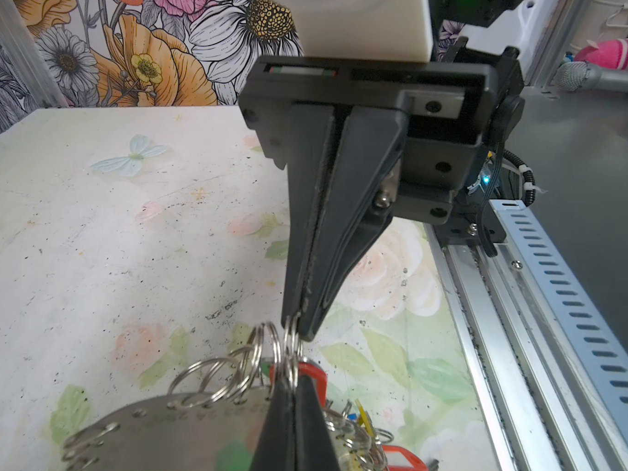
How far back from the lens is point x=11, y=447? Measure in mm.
221 mm
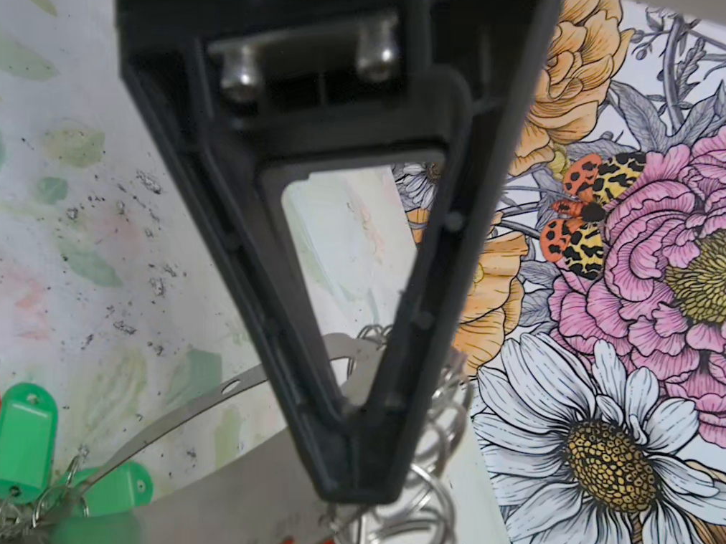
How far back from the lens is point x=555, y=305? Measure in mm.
646 mm
